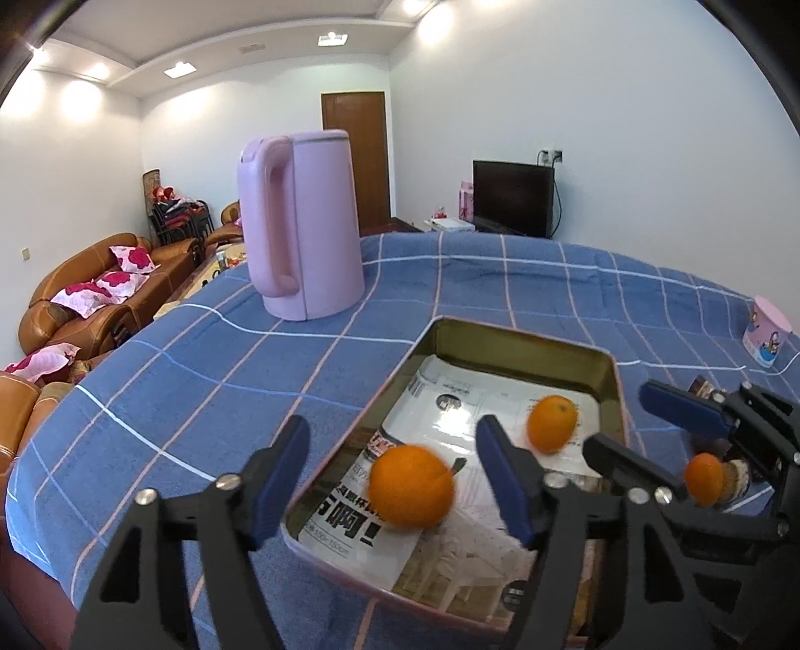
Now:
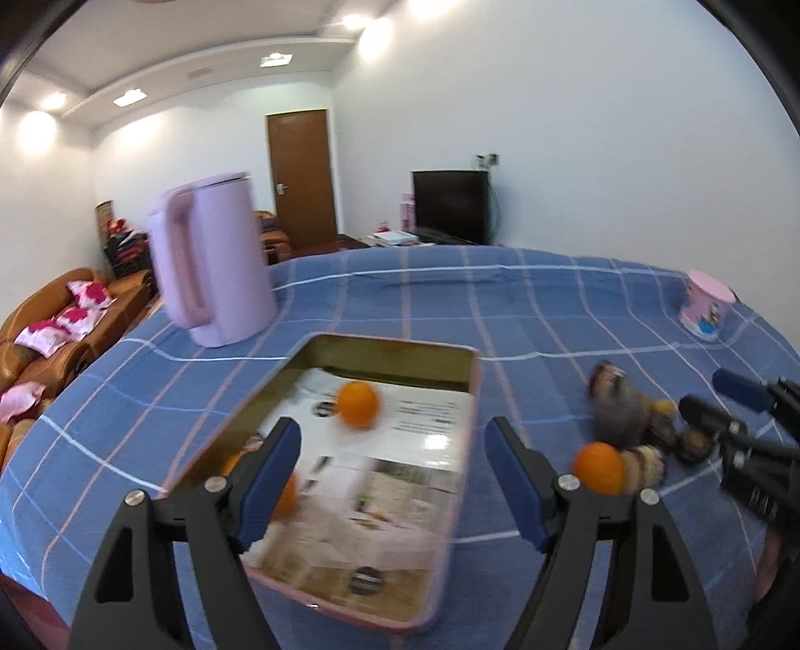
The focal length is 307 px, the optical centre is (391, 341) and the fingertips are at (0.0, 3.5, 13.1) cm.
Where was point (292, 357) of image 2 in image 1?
[418, 342]
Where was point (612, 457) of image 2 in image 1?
[717, 468]
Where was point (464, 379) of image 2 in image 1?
[591, 382]
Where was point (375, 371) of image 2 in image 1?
[498, 365]
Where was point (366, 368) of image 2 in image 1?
[488, 360]
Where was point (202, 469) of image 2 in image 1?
[330, 470]
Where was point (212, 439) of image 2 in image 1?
[344, 440]
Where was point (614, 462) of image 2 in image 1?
[718, 473]
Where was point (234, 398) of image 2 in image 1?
[334, 382]
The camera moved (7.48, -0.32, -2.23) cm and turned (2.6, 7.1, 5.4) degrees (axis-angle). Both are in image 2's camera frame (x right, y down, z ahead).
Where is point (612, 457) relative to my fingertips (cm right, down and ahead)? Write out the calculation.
Same point in image 1: (717, 468)
Lens distortion: too large to triangulate
Depth ≈ 14.5 cm
Right of the camera ≈ 13.9 cm
Down from the camera ≈ 7.2 cm
Offset = (right, down, depth) - fingertips = (13.9, 7.2, 14.5) - (0.0, 3.5, 13.1) = (13.9, 3.7, 1.4) cm
Between the fingers? no
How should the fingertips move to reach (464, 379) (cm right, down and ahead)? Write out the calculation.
Same point in image 1: (591, 382)
Lens distortion: too large to triangulate
Depth ≈ 24.8 cm
Right of the camera ≈ 6.1 cm
Down from the camera ≈ 3.1 cm
Offset = (right, down, depth) - fingertips = (6.1, 3.1, 24.8) - (0.0, 3.5, 13.1) = (6.1, -0.4, 11.7) cm
Between the fingers? no
